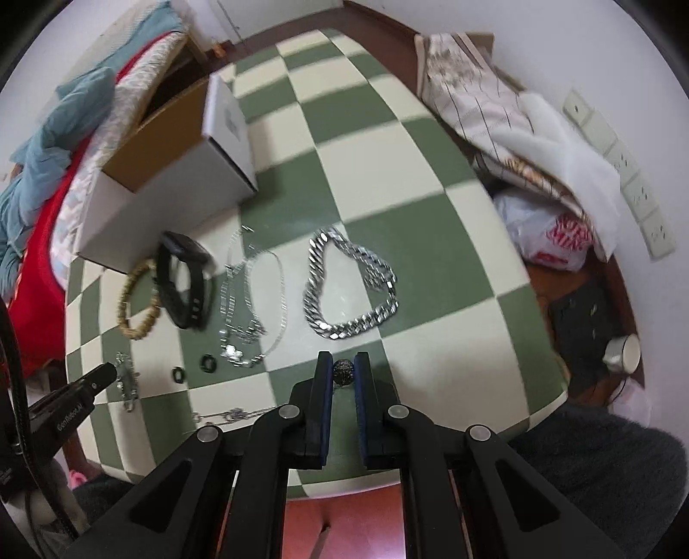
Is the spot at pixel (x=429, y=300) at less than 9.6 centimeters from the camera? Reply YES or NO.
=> NO.
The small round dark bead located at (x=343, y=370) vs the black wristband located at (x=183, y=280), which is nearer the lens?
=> The small round dark bead.
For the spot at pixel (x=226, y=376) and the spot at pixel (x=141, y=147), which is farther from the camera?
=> The spot at pixel (x=141, y=147).
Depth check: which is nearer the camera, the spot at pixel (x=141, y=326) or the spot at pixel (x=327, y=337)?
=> The spot at pixel (x=327, y=337).
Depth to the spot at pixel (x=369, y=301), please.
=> Approximately 16.0 centimeters.
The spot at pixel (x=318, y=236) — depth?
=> Approximately 17.7 centimeters.
